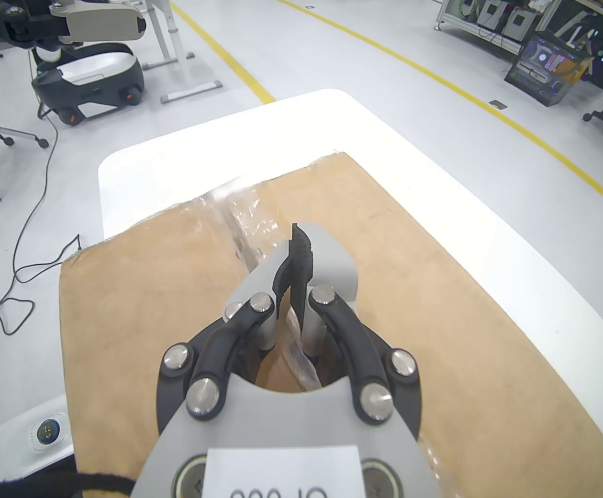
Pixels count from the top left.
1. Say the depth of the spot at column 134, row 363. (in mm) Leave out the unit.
116
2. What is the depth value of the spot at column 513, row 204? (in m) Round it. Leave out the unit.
1.22
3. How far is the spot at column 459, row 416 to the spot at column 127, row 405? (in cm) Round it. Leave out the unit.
16
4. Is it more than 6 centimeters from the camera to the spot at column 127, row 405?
Yep.
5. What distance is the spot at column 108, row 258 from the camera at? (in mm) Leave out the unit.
145
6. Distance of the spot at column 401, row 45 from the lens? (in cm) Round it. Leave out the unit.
219
